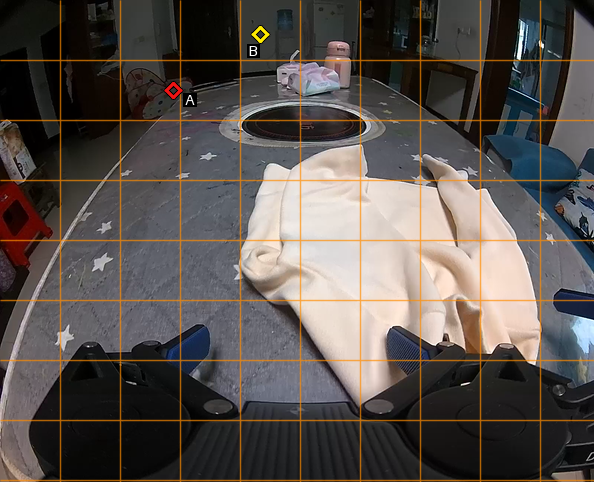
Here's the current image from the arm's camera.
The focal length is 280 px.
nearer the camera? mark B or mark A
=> Mark A
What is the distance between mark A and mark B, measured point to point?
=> Around 206.4 cm
